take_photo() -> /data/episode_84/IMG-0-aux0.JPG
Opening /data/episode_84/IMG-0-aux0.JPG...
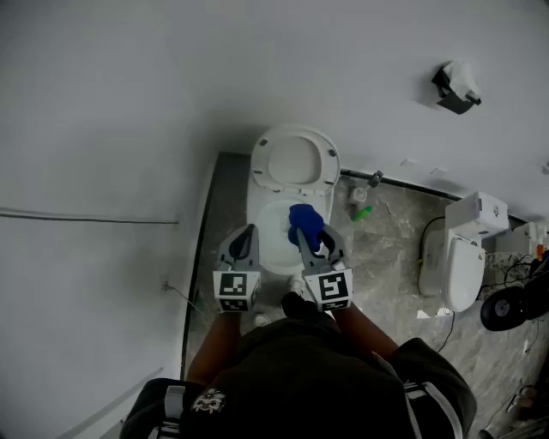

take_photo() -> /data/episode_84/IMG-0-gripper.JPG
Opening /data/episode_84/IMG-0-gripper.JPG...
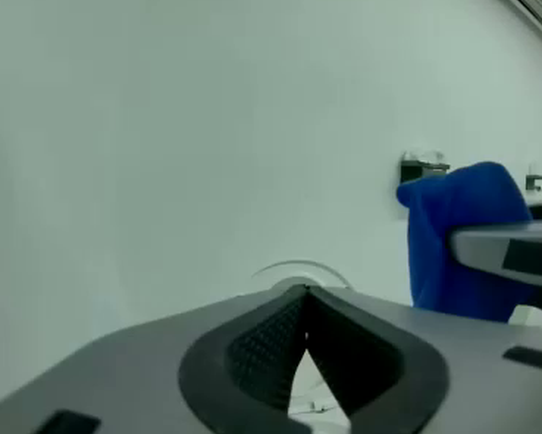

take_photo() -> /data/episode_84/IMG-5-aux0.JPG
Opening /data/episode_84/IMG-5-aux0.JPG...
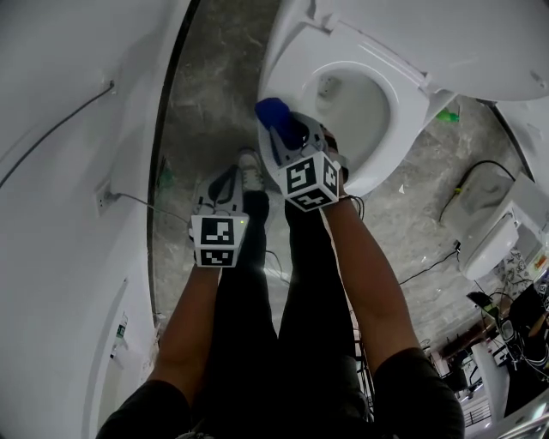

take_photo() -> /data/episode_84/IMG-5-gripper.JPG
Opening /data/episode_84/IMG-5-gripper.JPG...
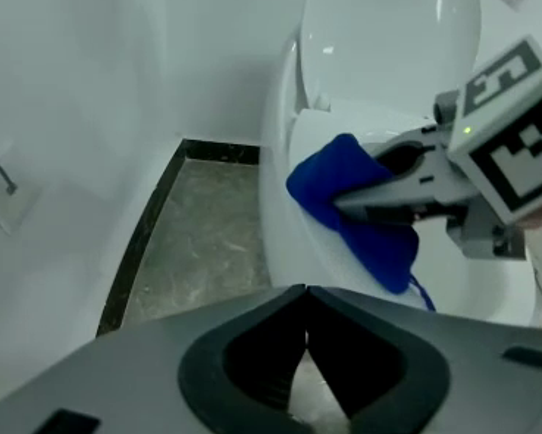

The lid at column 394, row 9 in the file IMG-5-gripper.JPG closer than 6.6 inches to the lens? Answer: no
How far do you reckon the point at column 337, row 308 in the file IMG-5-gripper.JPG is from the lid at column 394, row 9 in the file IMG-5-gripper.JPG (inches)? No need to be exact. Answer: 18
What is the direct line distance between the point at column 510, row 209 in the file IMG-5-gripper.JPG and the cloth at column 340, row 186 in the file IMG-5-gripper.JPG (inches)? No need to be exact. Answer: 5
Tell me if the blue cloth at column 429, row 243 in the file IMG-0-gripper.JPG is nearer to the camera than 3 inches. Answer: no
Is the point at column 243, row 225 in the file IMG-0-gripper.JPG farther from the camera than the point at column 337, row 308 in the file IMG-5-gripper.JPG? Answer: yes
